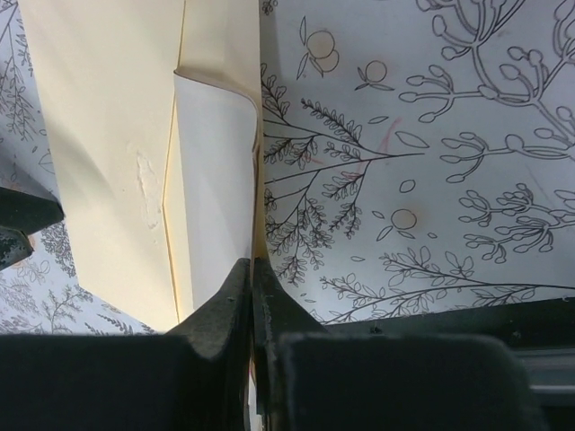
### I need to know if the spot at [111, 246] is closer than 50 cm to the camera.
Yes

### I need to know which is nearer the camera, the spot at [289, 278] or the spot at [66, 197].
The spot at [289, 278]

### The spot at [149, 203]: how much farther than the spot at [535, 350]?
3.6 cm

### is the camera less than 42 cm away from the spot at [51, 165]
Yes

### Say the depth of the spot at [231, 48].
14.1 cm

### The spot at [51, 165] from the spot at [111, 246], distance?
6.0 cm

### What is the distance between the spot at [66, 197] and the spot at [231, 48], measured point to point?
15.3 cm

